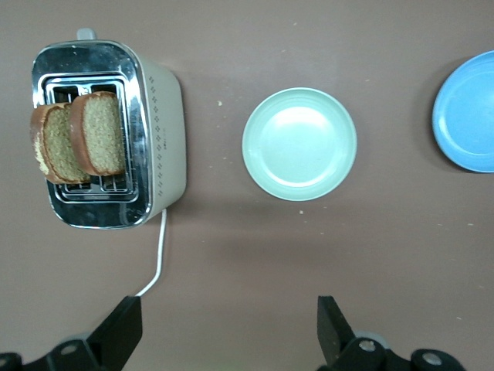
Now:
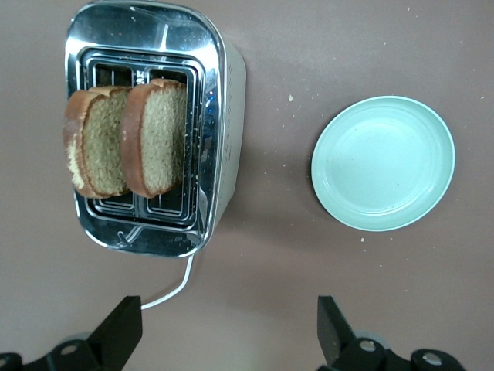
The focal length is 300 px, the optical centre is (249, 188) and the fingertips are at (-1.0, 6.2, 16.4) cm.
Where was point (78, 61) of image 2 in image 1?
[41, 87]
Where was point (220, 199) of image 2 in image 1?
[159, 178]
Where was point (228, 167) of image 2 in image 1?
[167, 155]
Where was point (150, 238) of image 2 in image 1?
[106, 212]
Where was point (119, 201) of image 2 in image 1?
[81, 188]
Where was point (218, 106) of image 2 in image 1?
[140, 104]
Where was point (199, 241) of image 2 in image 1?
[144, 209]
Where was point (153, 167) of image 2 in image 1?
[97, 152]
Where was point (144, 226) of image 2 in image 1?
[100, 203]
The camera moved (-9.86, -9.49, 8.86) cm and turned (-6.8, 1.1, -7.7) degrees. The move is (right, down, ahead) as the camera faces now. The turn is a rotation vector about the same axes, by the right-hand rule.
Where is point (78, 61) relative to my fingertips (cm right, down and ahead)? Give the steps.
Match in image 1: (41, 87)
Lens distortion: small
Without the rotation = (41, 87) rotated by (6.8, -1.1, 7.7) degrees = (40, 14)
Disparity in y = 14 − 61 = -47 px
Pixels from centre = 14 − 188 = -174 px
Depth = (focal length × move down − pixels from centre × move ahead) / disparity = (300 × (-9.49) − (-174) × 8.86) / (-47) = (-2847 − (-1541.64)) / (-47) = -1305.36 / (-47) = 27.8 cm
Right of the camera ≈ -16.0 cm
Down from the camera ≈ -12.0 cm
From the fingertips = (right, down, depth) − fingertips = (-16.0, -12.0, 27.8) − (-1.0, 6.2, 16.4) = (-15.0, -18.2, 11.4) cm
Between the fingers? no
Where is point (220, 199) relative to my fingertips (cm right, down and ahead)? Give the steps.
Match in image 1: (159, 178)
Lens distortion: small
Without the rotation = (159, 178) rotated by (6.8, -1.1, 7.7) degrees = (156, 129)
Disparity in y = 129 − 199 = -70 px
Pixels from centre = 129 − 188 = -59 px
Depth = (focal length × move down − pixels from centre × move ahead) / disparity = (300 × (-9.49) − (-59) × 8.86) / (-70) = (-2847 − (-522.74)) / (-70) = -2324.26 / (-70) = 33.2 cm
Right of the camera = (x − centre x) × depth / focal length = (220 − 249) × 33.2 / 300 = -3.2 cm
Down from the camera = (y − centre y) × depth / focal length = (199 − 188) × 33.2 / 300 = 1.2 cm
From the fingertips = (right, down, depth) − fingertips = (-3.2, 1.2, 33.2) − (-1.0, 6.2, 16.4) = (-2.2, -5.0, 16.8) cm
Between the fingers? no
